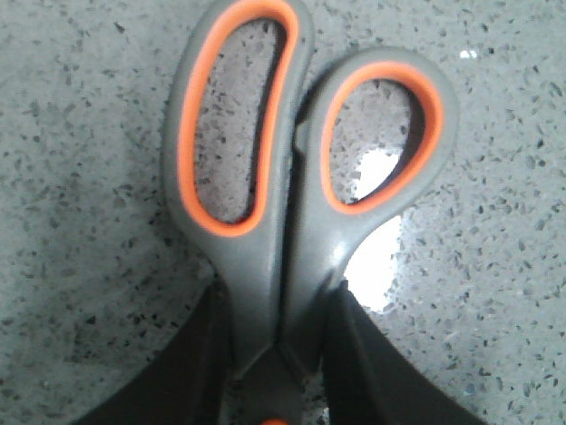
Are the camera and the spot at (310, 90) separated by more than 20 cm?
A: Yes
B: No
B
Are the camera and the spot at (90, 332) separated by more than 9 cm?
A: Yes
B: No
A
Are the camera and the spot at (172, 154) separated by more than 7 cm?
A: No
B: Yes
B
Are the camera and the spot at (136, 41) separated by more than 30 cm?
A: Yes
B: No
B
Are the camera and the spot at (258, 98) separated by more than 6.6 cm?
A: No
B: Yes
B
